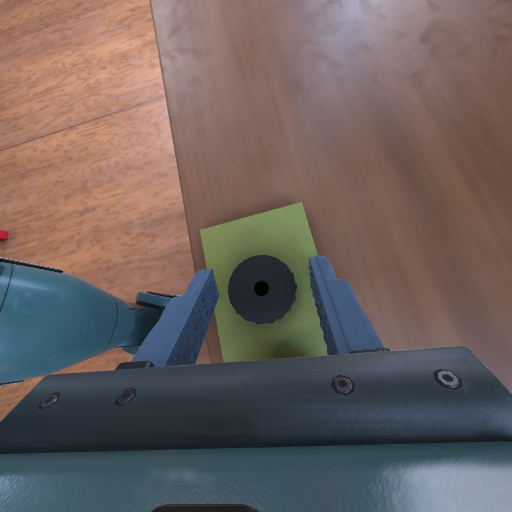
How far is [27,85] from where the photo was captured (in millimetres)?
1363

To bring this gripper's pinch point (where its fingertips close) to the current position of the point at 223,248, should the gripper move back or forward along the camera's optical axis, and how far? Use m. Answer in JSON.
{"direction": "forward", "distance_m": 0.034}

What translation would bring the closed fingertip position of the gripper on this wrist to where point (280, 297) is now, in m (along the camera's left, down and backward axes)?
(-0.011, 0.012, 0.004)

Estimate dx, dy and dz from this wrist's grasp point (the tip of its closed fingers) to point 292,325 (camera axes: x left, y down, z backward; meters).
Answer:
(-0.021, 0.033, -0.014)

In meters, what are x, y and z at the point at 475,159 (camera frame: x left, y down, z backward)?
(-0.169, -0.074, -0.194)

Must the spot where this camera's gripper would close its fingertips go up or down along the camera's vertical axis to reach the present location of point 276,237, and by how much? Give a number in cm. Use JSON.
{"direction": "up", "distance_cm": 2.6}

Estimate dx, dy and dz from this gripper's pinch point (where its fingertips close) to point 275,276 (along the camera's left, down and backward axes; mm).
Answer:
(-8, 0, 1)

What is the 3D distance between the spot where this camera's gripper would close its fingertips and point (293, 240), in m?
0.043

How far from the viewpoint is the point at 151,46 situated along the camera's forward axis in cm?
129.3

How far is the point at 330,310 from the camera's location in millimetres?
98

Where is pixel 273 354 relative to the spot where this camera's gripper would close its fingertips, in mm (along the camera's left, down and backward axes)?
(-8, 51, -12)

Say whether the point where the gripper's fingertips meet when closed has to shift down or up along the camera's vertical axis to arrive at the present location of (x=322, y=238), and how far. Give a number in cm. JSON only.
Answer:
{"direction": "up", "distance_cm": 2.7}

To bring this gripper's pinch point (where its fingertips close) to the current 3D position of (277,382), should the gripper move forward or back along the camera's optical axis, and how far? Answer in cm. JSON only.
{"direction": "back", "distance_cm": 9.5}

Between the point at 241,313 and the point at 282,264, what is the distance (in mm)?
38

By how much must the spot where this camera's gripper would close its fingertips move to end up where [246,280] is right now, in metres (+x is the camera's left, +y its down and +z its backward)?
(0.009, 0.002, -0.001)

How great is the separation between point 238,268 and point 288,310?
0.129ft

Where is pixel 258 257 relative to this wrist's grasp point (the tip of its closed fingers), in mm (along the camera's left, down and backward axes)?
(2, -12, -4)

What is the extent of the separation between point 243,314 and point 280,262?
0.125ft

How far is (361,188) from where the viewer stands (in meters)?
0.202

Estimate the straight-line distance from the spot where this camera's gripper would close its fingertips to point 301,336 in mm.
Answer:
49
